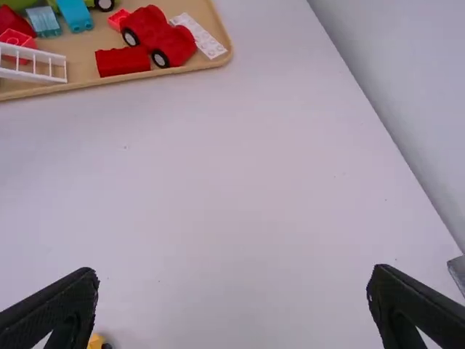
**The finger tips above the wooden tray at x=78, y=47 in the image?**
no

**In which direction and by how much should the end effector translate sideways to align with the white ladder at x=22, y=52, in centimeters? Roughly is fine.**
25 centimeters left

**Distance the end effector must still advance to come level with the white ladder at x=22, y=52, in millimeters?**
roughly 290 millimeters

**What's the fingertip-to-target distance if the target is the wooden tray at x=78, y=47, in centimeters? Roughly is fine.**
roughly 41 centimeters

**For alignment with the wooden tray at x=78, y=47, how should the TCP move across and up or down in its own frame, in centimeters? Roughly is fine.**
21 centimeters left, then 6 centimeters up

